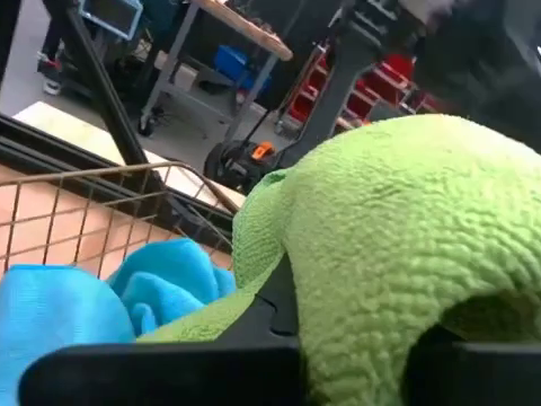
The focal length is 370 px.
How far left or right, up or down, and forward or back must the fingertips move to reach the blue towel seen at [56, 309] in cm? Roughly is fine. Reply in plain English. The blue towel seen at [56, 309] is 16 centimeters to the left, 10 centimeters down and 11 centimeters forward.
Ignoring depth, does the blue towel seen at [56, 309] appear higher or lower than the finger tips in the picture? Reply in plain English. In the picture, the blue towel seen at [56, 309] appears lower than the finger tips.
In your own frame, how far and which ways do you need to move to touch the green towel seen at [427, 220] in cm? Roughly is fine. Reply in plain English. Travel 1 centimeter to the right, 3 centimeters up and 4 centimeters back.
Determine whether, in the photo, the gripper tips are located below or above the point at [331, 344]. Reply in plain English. In the photo, the gripper tips are above the point at [331, 344].
